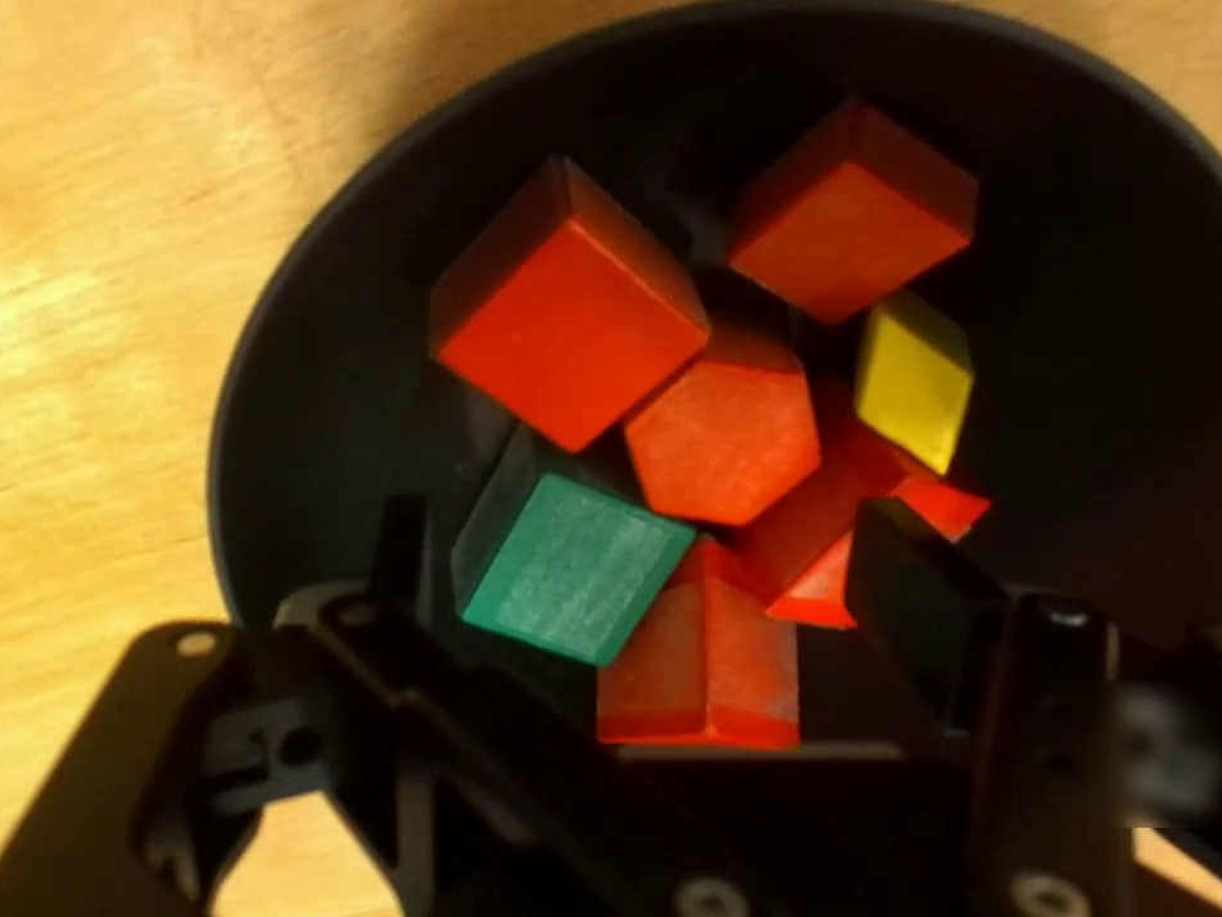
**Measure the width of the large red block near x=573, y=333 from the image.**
1.7 in

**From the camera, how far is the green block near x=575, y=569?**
7.7 in

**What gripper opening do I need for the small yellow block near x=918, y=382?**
0.9 in

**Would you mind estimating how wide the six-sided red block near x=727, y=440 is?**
1.6 in

